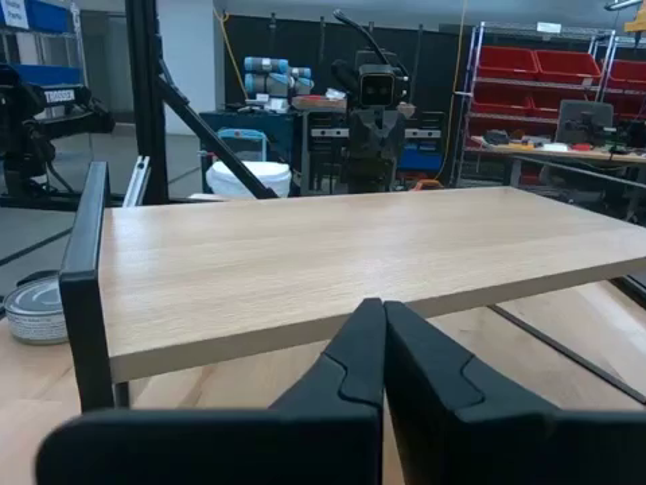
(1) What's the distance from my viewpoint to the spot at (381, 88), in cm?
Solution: I'd estimate 58 cm.
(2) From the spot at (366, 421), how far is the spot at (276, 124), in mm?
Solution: It's about 2728 mm.
